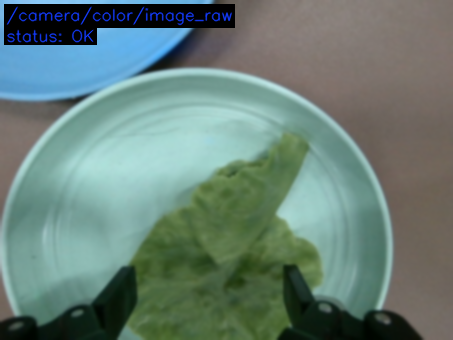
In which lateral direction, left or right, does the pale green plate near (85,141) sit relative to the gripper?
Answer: For the pale green plate near (85,141), it's left.
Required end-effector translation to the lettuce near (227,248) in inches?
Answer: 0.4 inches right, 0.8 inches up and 0.5 inches back from the fingertips.
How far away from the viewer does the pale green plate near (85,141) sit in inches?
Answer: Looks like 5.4 inches.
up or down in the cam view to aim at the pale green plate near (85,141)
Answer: That's a move up.
